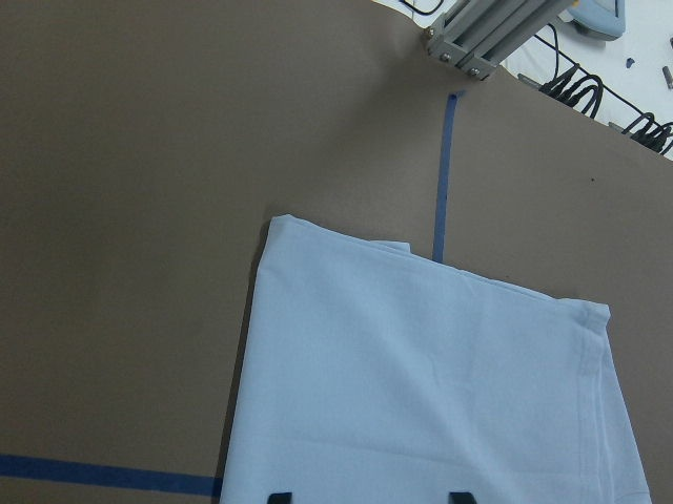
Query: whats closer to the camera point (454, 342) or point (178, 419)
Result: Point (178, 419), I think.
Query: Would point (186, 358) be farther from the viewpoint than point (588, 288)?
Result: no
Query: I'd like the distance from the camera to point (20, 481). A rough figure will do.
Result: Somewhere near 24 cm.
